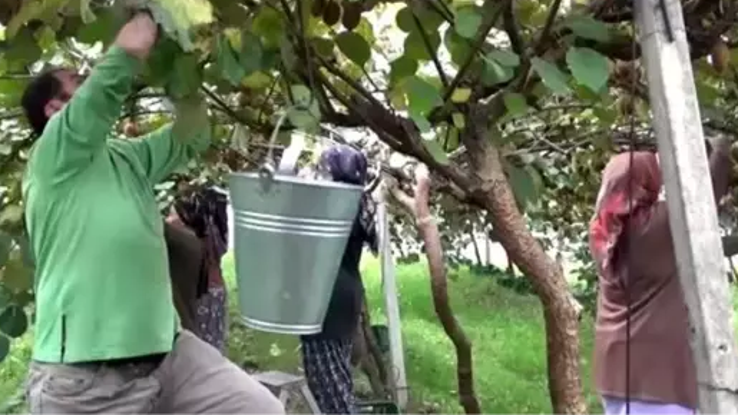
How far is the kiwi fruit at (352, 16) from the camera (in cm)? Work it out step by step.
Opposite edges: (352, 2), (352, 29)
True span ≈ 4.3 cm
Span in the image = 29 − 2 = 27 px
Focal length ≈ 1230 px
Depth = focal length × true span ÷ span in the image = 1230 × 4.3 ÷ 27 = 195.9 cm
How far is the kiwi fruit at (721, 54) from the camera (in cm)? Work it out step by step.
Opposite edges: (721, 40), (721, 72)
True span ≈ 5.1 cm
Span in the image = 72 − 40 = 32 px
Depth = focal length × true span ÷ span in the image = 1230 × 5.1 ÷ 32 = 196.0 cm
